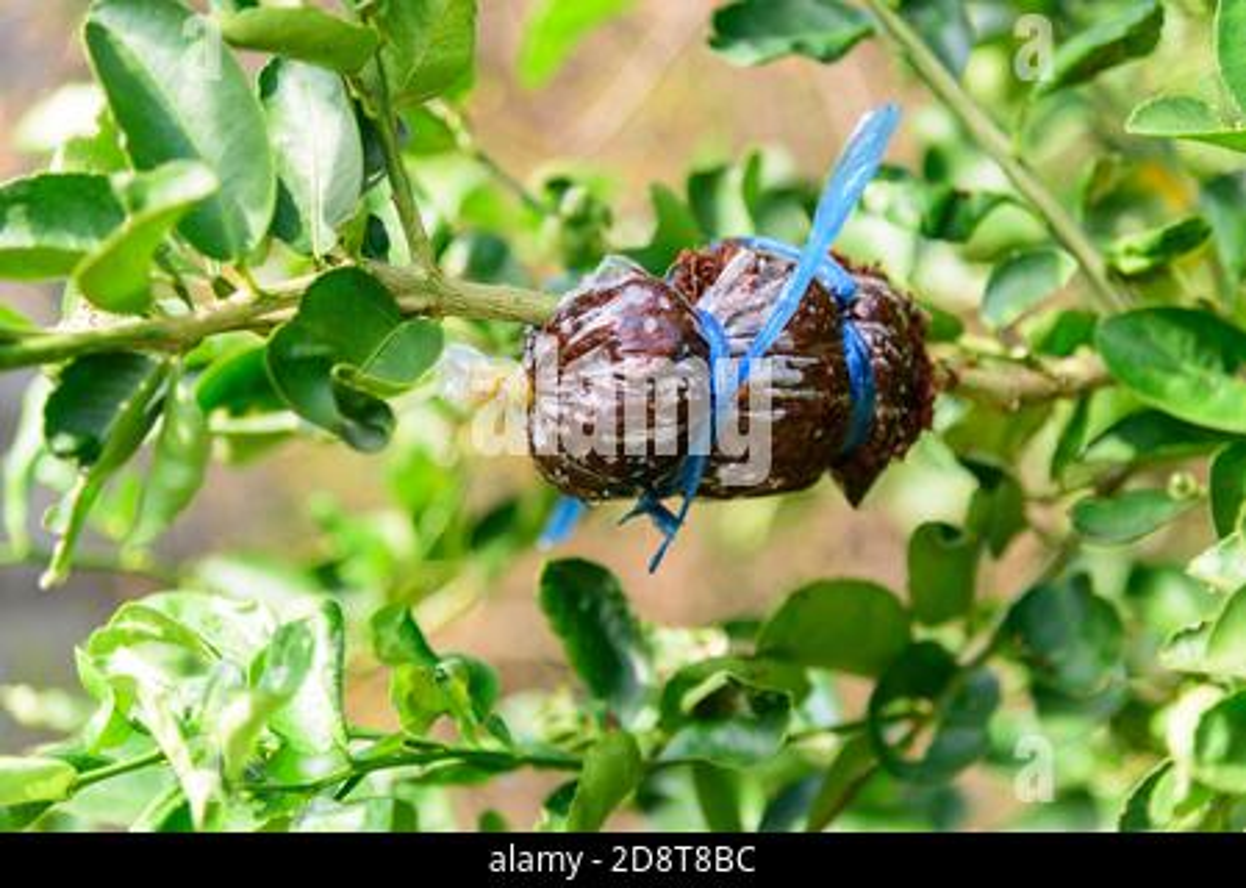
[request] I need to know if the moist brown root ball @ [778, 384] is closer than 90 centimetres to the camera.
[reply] Yes.
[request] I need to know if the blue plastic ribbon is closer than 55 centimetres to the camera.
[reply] No.
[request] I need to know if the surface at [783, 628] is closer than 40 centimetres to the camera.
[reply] No.
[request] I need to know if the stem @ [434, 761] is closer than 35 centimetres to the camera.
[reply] No.
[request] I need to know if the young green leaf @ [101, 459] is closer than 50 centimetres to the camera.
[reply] No.
